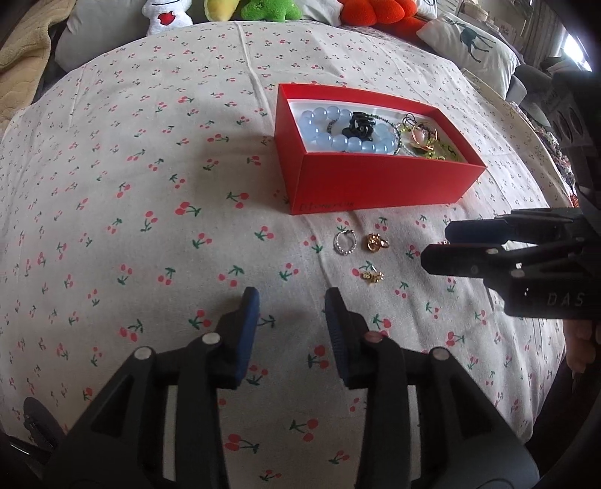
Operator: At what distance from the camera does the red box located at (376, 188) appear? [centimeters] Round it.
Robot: approximately 15 cm
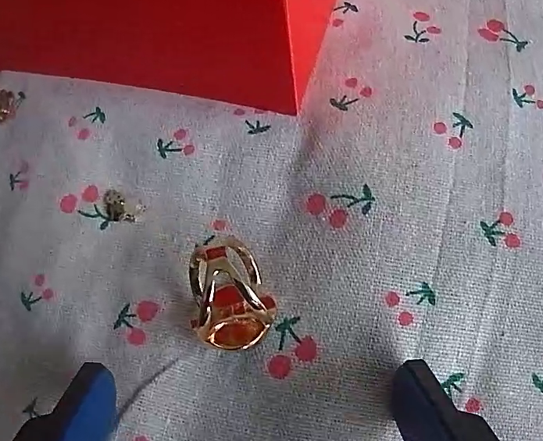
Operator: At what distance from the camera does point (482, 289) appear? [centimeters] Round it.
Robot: approximately 12 cm
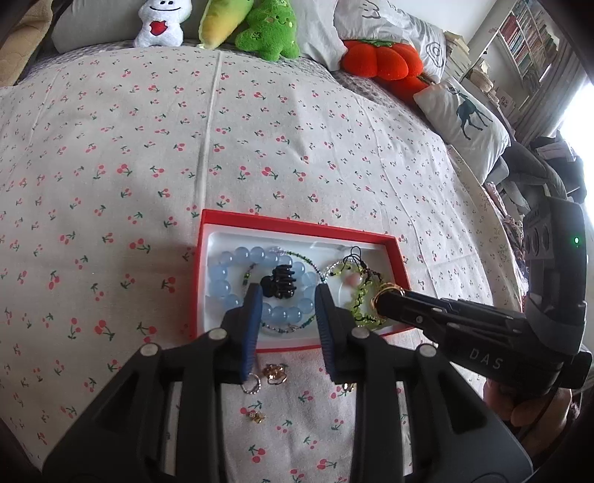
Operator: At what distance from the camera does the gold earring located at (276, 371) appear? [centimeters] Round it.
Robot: approximately 16 cm
